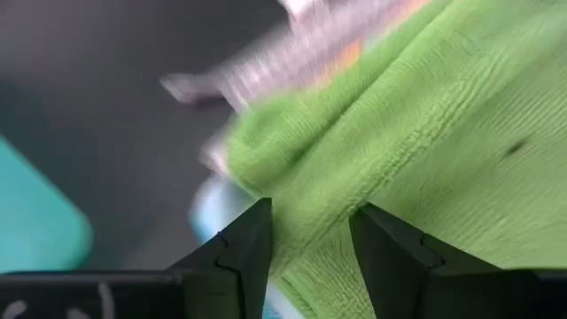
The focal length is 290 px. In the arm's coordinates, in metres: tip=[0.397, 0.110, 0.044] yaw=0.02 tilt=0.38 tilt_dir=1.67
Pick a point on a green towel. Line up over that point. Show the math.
Green towel: at (428, 136)
Going straight down, the gripper lands at: (312, 212)
Error right in the image ≈ 0.044 m
Error up in the image ≈ 0.029 m
Image right, in the arm's axes = (cos(yaw), sin(yaw)) = (cos(0.02), sin(0.02)) = (1.000, 0.020)
Image up, in the arm's axes = (-sin(yaw), cos(yaw)) = (-0.020, 1.000)
Move = error right × image right + error up × image up = 0.044 × (1.000, 0.020) + 0.029 × (-0.020, 1.000) = (0.043, 0.030) m
Target = tip + move = (0.397, 0.110) + (0.043, 0.030) = (0.440, 0.140) m
Distance to move = √(0.043² + 0.030²) = 0.052 m
Lined up before the move (within 0.02 m)? 0.052 ≥ 0.02, so no
